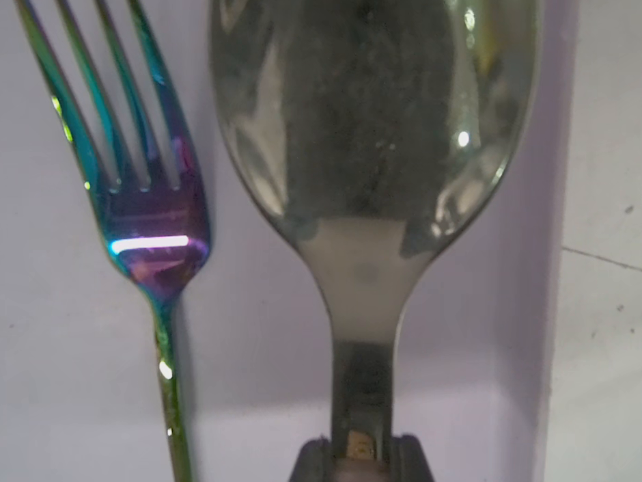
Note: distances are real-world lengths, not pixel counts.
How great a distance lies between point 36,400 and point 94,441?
16mm

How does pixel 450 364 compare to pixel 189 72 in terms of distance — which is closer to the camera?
pixel 189 72

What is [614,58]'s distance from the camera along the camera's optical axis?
9.6 centimetres

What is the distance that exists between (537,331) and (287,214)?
0.07 meters

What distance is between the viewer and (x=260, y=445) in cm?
12.5

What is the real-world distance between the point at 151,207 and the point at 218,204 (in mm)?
14

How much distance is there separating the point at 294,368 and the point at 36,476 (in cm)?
6.8

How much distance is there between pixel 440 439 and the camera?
12.6cm

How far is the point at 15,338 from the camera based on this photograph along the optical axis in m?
0.11

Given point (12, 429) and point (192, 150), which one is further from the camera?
point (12, 429)

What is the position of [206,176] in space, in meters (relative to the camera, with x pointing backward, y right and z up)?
(-0.103, -0.025, 0.014)

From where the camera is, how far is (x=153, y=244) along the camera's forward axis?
0.339 ft

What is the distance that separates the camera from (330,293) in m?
0.10

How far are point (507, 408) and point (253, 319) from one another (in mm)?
71

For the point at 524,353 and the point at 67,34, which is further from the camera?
the point at 524,353

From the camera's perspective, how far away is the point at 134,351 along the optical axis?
0.381 feet

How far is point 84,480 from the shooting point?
127mm

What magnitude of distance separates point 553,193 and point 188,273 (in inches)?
3.43

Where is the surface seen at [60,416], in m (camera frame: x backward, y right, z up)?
(-0.121, -0.062, -0.039)

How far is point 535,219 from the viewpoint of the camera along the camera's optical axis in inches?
4.21

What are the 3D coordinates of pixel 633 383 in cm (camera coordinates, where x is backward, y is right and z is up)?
(-12.3, 8.8, -3.7)
